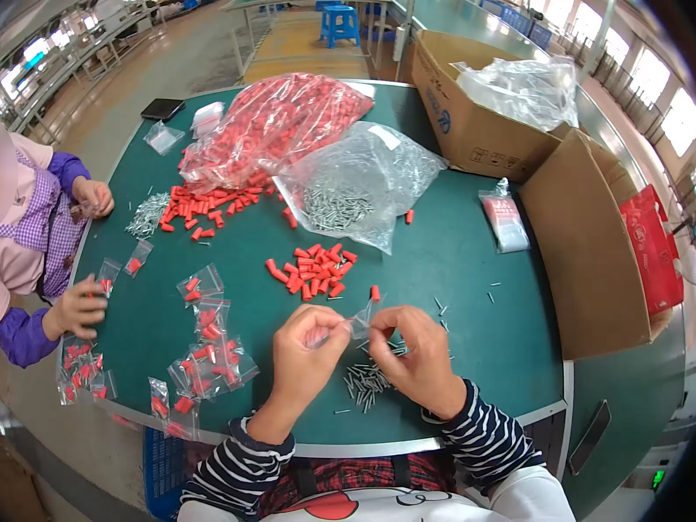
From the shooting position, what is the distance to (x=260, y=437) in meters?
0.235

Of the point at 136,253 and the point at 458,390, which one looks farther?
the point at 136,253

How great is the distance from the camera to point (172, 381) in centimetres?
30.0

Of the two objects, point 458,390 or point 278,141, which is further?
point 278,141

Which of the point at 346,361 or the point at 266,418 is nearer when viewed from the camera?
the point at 266,418

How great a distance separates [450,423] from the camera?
0.242 metres

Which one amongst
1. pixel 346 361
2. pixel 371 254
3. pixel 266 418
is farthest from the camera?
pixel 371 254

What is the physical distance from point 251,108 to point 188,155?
15.9 cm

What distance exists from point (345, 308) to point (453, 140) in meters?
0.355

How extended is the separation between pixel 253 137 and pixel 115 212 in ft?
1.126

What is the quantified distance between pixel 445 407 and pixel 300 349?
16.7 centimetres

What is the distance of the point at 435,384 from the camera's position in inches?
9.31

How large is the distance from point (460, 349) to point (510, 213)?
0.859 feet

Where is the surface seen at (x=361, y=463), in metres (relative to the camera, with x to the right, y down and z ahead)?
(0.029, 0.296, 0.310)

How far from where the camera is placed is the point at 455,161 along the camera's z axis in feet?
1.491

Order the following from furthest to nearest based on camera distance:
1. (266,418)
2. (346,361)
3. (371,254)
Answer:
(371,254)
(346,361)
(266,418)

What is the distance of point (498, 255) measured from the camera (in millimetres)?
410

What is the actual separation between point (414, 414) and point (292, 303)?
0.229 meters

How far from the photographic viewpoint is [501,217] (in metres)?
0.414

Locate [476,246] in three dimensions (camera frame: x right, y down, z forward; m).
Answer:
(0.218, -0.026, 0.415)

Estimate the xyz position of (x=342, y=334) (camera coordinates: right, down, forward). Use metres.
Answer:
(-0.005, 0.076, 0.270)

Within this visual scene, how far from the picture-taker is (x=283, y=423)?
0.239m

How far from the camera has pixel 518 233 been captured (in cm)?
41.1
